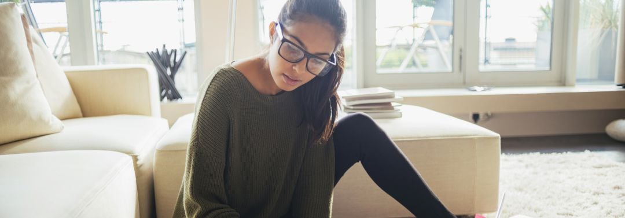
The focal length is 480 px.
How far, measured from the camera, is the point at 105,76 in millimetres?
2111

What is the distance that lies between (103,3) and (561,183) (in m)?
3.02

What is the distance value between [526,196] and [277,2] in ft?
6.96

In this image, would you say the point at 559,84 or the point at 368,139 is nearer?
the point at 368,139

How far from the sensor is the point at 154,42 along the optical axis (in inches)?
134

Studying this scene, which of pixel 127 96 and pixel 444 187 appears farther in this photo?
pixel 127 96

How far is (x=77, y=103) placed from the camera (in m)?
2.05

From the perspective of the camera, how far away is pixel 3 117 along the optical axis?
1.50 meters

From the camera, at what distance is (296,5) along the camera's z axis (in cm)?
105

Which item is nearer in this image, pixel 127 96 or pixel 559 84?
pixel 127 96

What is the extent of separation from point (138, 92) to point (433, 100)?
1.85 m

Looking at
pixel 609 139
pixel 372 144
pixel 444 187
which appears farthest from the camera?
pixel 609 139

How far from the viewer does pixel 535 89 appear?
10.9 ft

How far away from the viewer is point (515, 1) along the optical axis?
3.57 m

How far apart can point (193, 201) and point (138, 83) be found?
1.25m

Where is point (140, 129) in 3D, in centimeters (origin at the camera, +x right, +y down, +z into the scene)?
(-64, 8, 178)

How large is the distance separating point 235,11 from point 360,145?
1.43m

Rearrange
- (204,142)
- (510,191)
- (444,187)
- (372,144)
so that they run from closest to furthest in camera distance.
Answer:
1. (204,142)
2. (372,144)
3. (444,187)
4. (510,191)

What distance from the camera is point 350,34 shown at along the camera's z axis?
136 inches

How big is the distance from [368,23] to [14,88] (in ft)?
7.88

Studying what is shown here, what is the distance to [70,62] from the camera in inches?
129

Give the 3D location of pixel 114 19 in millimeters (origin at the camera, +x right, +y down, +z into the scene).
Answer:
(-1385, -629, 3367)

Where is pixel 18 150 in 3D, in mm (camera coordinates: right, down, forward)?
(-898, 126, 1470)
